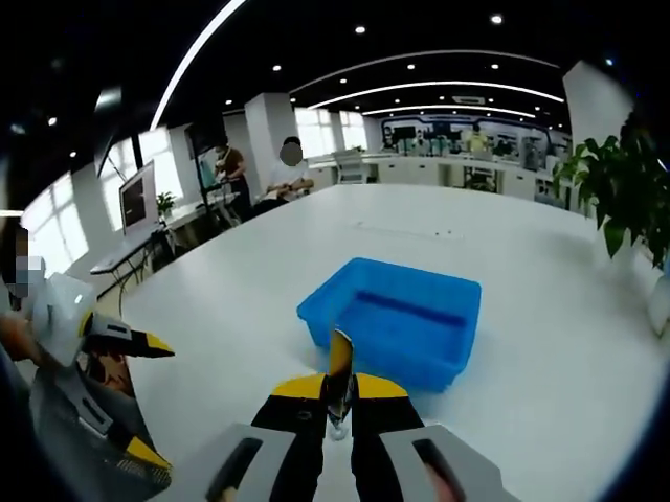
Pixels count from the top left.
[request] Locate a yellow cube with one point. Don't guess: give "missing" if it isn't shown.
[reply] missing
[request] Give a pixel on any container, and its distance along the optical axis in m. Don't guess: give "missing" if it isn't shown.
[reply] (393, 319), 0.25m
